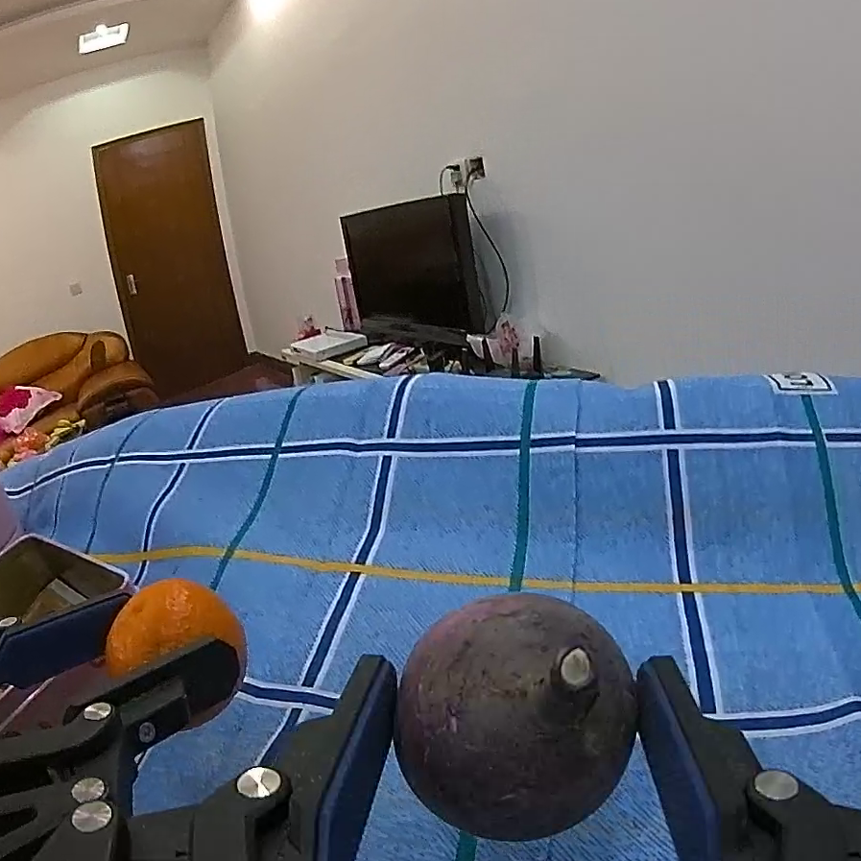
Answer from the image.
Width-wise, the dark purple round fruit @ (518,706) comes in at 4.5 cm.
The 3D distance between the television @ (407,252) and the dark purple round fruit @ (518,706) comes to 197.2 cm.
Depth-wise, of the dark purple round fruit @ (518,706) and the television @ (407,252), the nearer is the dark purple round fruit.
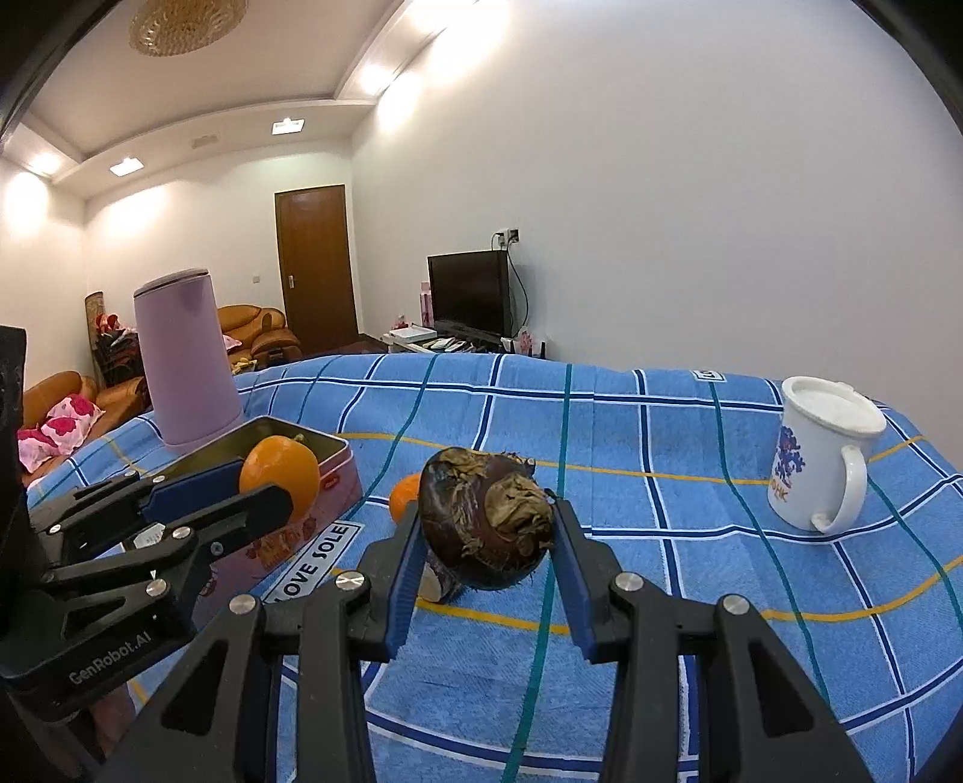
Width-wise, the dark fruit @ (486,517) comes in at 3.8 cm.
The 3D distance between the small orange fruit @ (278,461) and the dark fruit @ (486,517) comes to 9.2 cm.
Depth-wise, of the small orange fruit @ (278,461) and the dark fruit @ (486,517), the nearer is the dark fruit.
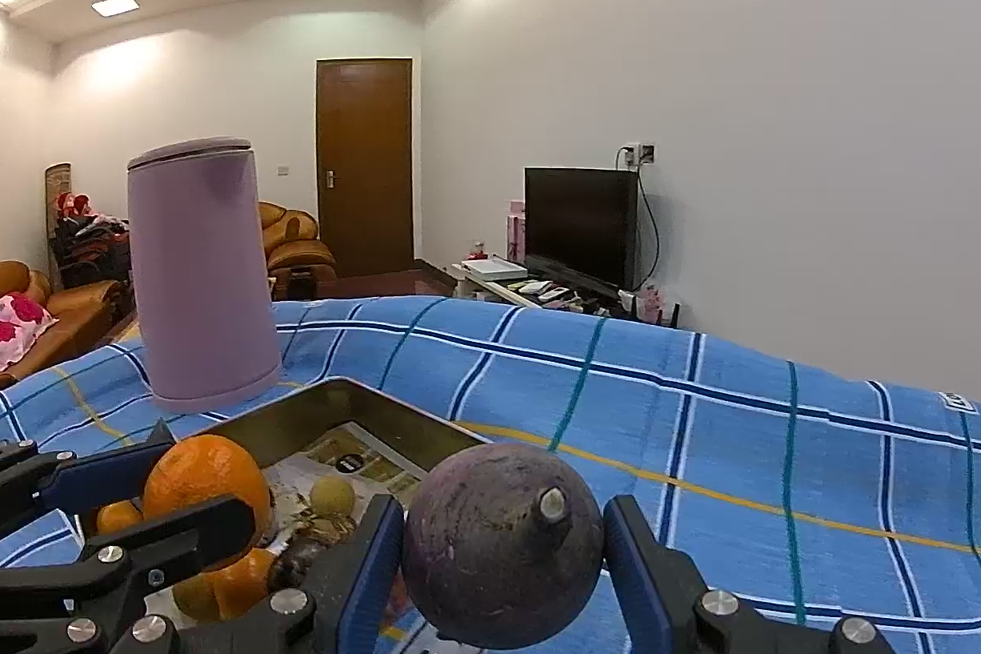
The 3D distance between the television @ (581,212) and the blue checked cloth @ (816,494) comes to 180.2 cm.
Depth-wise, of the television @ (581,212) and the dark purple round fruit @ (501,548), the nearer is the dark purple round fruit.
